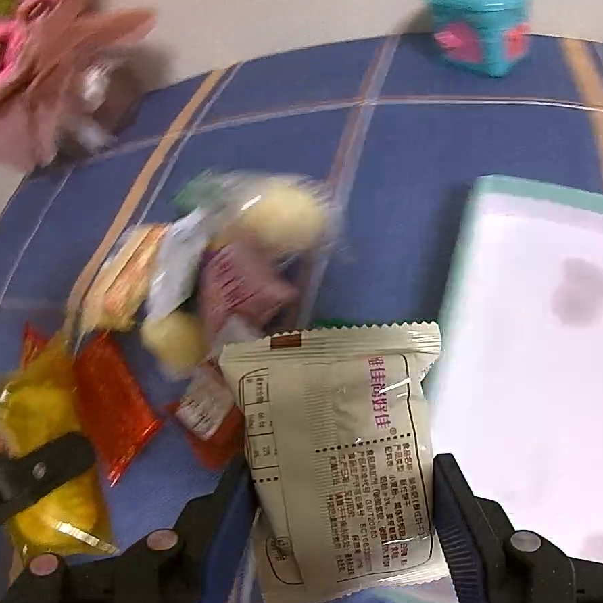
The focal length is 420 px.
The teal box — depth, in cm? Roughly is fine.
Around 26 centimetres.
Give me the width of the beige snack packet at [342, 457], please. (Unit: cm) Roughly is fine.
Around 5 centimetres.
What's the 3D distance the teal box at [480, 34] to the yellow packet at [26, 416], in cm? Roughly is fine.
Around 41 centimetres.
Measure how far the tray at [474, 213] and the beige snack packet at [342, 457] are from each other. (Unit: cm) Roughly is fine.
Around 17 centimetres.
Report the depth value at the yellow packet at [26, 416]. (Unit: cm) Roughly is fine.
Around 15 centimetres.
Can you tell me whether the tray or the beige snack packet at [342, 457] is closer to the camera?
The beige snack packet.
